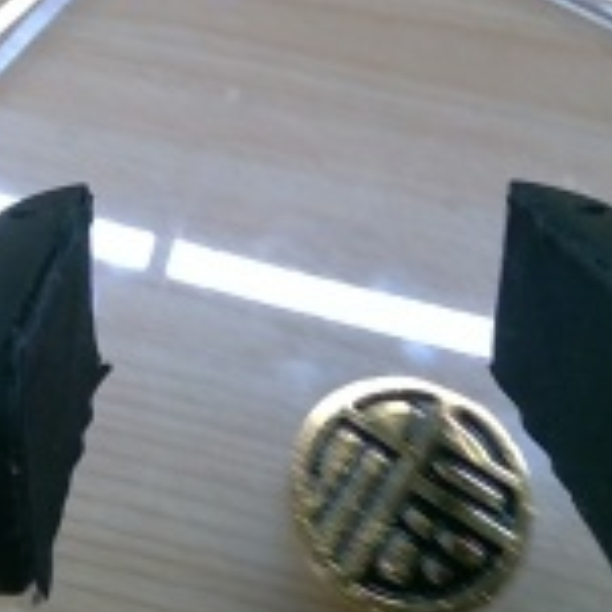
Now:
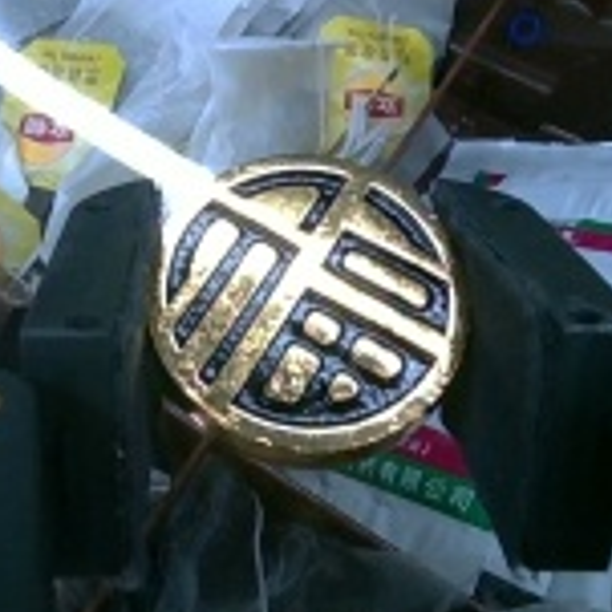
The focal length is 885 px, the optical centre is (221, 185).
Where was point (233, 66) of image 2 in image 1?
out of view
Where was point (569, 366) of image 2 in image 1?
on the gripper
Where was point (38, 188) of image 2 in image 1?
out of view
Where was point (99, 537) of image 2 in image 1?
on the gripper
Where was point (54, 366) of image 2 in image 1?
on the gripper
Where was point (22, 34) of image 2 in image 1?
out of view
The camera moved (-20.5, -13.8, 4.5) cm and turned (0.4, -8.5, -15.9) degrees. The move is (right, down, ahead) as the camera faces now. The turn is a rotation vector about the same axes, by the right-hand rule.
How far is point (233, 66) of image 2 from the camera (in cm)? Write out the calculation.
Same point in image 1: out of view, so can't triangulate
Estimated depth ≈ 17.2 cm
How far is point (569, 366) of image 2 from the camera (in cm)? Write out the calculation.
Same point in image 1: it moves with the camera, so can't triangulate
Estimated depth ≈ 6.7 cm
